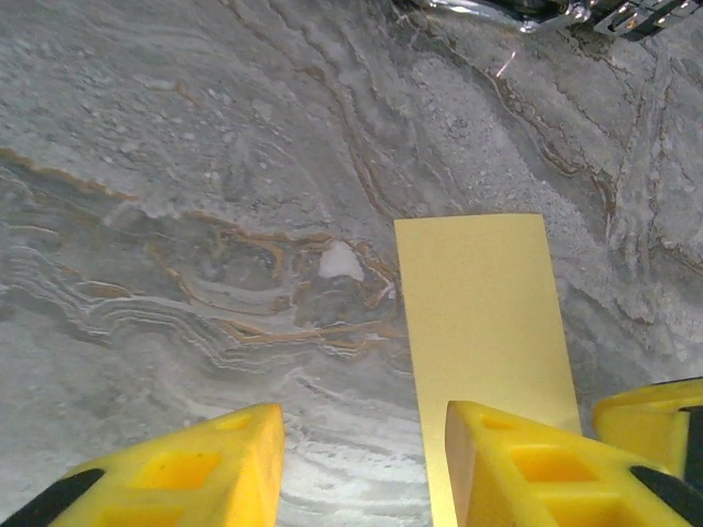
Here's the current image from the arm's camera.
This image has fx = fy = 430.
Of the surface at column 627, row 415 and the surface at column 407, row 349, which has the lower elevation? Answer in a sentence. Of the surface at column 627, row 415 and the surface at column 407, row 349, the surface at column 407, row 349 is lower.
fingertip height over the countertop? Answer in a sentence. The tool tip's height over the countertop is 90mm.
